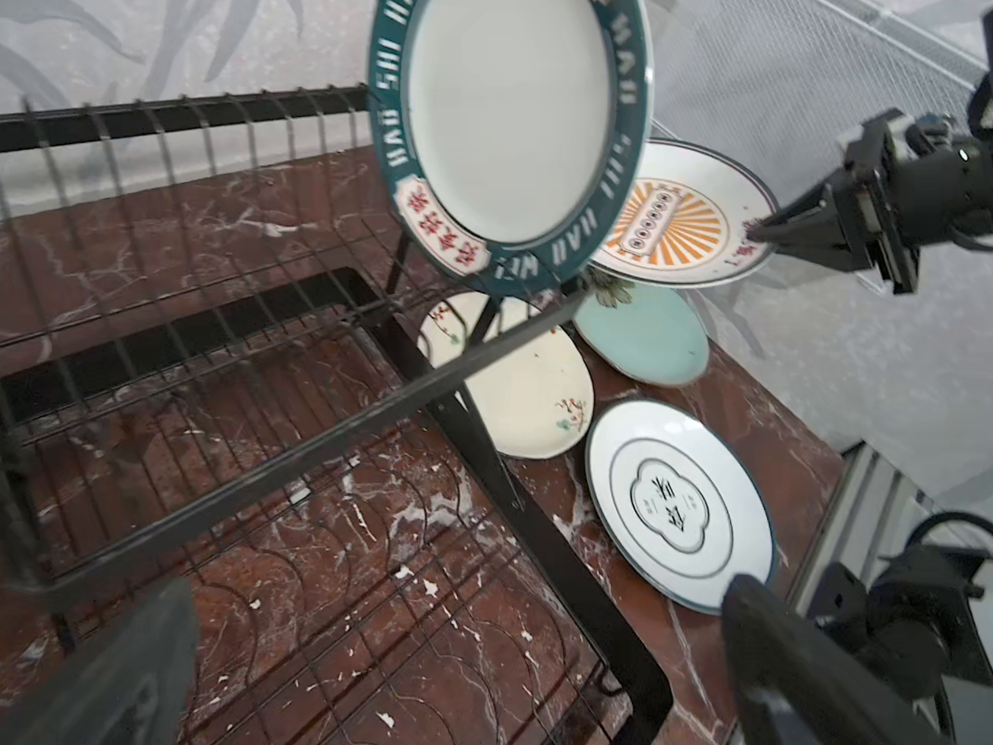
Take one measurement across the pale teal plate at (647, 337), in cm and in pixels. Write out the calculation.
Actual size ≈ 12.7 cm
Edge pixels: (618, 305), (696, 378)
Size in pixels = √((696 - 618)² + (378 - 305)²) = 107 px
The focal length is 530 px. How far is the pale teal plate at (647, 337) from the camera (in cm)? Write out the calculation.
Distance from the camera = focal length · actual size / size in pixels = 530 · 12.7 / 107 = 62.9 cm
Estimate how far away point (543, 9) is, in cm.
26.3
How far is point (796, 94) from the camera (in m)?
0.620
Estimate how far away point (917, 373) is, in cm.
62.8
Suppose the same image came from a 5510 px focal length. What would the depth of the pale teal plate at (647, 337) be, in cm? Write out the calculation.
Distance from the camera = focal length · actual size / size in pixels = 5510 · 12.7 / 107 = 654.0 cm
